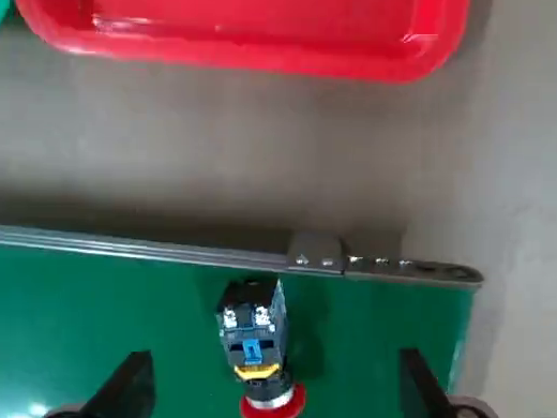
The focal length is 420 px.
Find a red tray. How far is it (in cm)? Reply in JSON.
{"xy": [363, 13], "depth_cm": 26.0}
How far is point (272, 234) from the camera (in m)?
0.306
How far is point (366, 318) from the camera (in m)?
0.246
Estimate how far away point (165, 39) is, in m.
0.247
